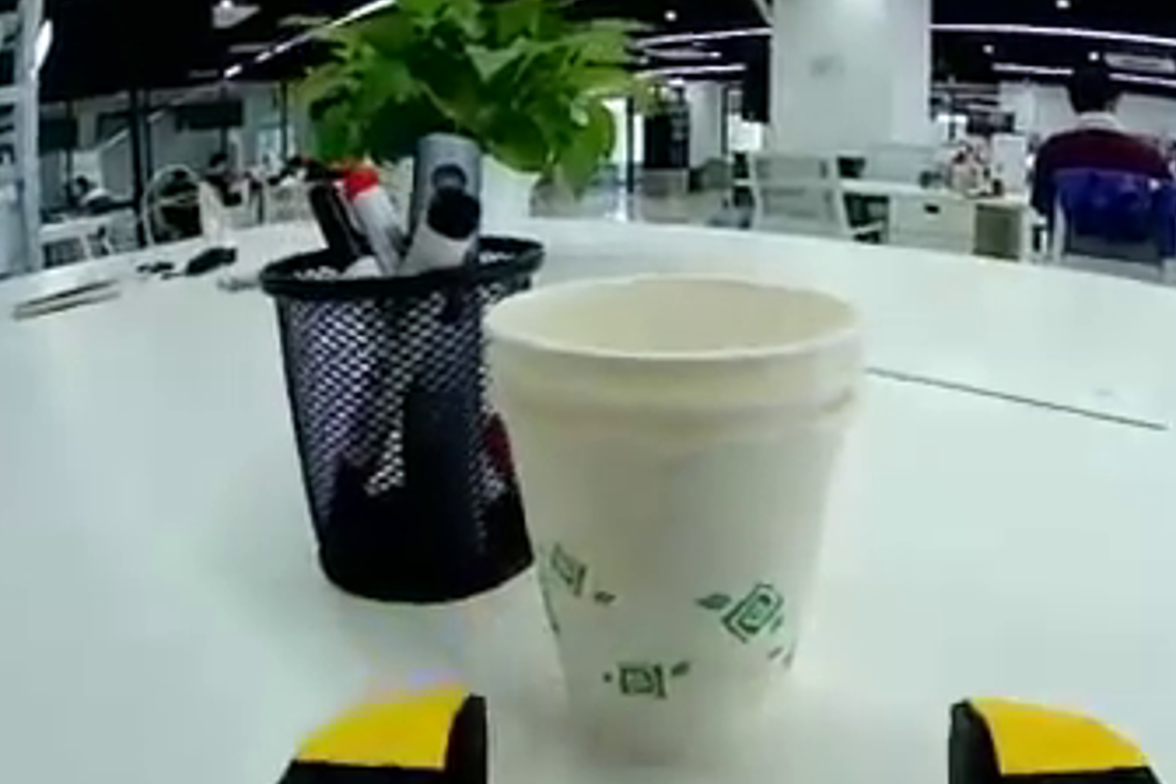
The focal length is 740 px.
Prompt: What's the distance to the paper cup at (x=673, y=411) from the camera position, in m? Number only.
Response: 0.112

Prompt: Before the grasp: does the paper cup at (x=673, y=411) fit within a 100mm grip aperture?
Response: Yes.

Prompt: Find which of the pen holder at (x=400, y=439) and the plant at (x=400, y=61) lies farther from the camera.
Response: plant

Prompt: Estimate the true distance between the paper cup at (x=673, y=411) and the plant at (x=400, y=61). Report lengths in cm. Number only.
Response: 64.6

